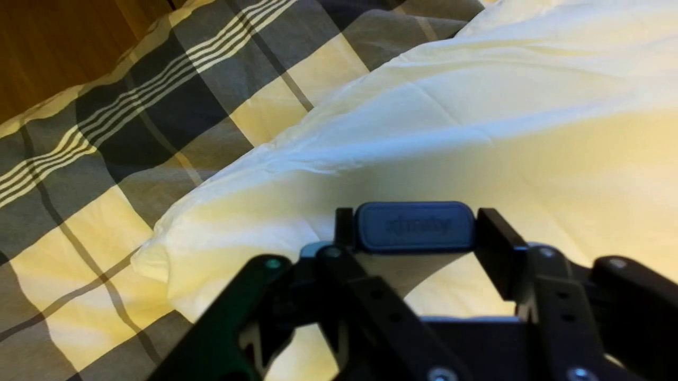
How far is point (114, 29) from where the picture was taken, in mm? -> The camera is 1217 mm from point (114, 29).
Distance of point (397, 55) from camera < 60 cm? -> Yes.
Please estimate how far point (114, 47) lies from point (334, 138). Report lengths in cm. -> Approximately 116.0 cm.
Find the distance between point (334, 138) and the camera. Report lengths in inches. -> I'd estimate 14.9 in.
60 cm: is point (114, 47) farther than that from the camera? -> Yes.
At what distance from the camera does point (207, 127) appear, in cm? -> 43.9 cm.
